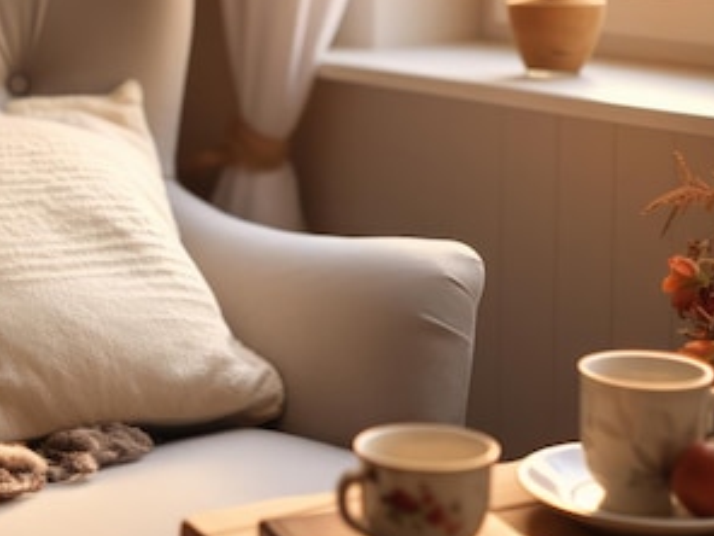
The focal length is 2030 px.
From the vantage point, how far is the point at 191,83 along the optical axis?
2708mm

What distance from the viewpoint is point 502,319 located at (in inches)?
89.4

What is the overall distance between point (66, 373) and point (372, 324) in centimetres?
29

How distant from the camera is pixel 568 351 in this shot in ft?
7.20

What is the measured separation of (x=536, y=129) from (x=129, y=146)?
1.44 ft

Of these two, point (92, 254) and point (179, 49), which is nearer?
point (92, 254)

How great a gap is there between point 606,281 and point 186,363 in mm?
496

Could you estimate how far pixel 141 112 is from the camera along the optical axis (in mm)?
2197

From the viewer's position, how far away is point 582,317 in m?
2.17

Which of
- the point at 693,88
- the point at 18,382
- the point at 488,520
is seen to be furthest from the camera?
the point at 693,88

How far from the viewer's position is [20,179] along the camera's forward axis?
1.92 metres

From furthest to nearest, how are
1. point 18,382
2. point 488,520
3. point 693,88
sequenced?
1. point 693,88
2. point 18,382
3. point 488,520

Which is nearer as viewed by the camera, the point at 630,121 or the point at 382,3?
the point at 630,121

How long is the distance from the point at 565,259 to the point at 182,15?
52 cm

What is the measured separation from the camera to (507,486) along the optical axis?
4.98 ft

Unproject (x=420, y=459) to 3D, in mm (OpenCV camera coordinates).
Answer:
(41, 125, 1335)

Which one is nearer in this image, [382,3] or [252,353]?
[252,353]

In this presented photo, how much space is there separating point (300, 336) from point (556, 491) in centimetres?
53

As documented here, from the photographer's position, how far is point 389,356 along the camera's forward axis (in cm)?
188

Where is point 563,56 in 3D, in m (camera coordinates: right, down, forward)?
(0.22, -0.23, 2.23)

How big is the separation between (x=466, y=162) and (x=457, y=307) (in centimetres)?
45

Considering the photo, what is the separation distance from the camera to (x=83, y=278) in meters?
1.87

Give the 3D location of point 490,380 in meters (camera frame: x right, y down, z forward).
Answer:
(0.15, 0.13, 2.30)
